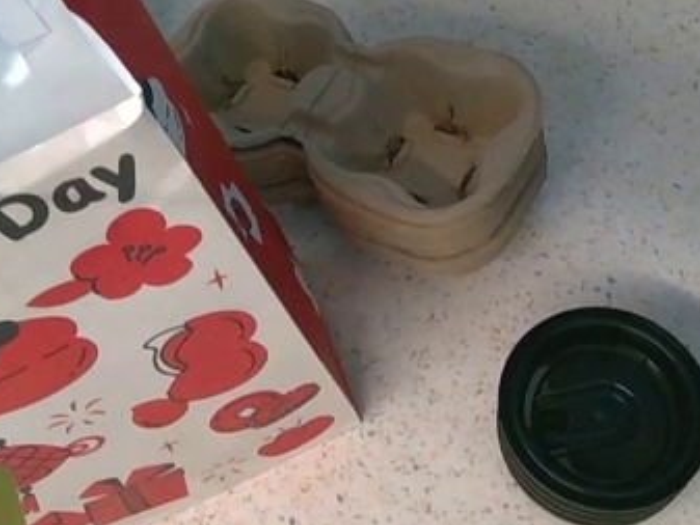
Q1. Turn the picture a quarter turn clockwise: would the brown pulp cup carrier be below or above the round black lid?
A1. Above

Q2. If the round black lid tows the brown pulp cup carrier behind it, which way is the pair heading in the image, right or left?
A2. Right

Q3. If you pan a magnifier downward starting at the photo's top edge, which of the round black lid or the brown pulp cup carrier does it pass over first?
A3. The brown pulp cup carrier

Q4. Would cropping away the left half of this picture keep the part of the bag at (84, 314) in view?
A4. No

